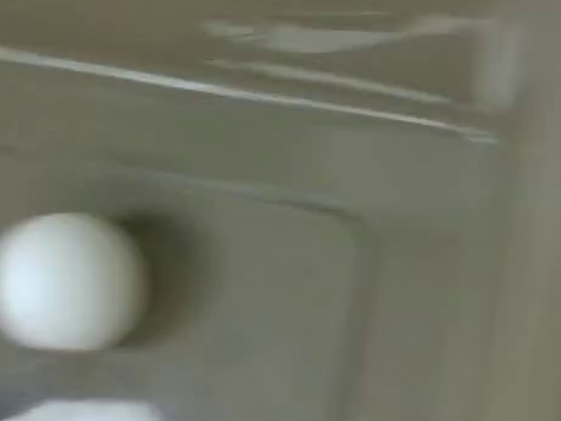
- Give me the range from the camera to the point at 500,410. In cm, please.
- 21.1 cm.
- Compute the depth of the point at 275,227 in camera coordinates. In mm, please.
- 325 mm.
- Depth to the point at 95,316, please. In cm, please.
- 30.0 cm.
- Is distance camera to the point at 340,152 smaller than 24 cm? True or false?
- False.
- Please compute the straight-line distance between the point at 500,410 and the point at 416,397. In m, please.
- 0.093 m.
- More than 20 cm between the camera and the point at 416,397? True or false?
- True.
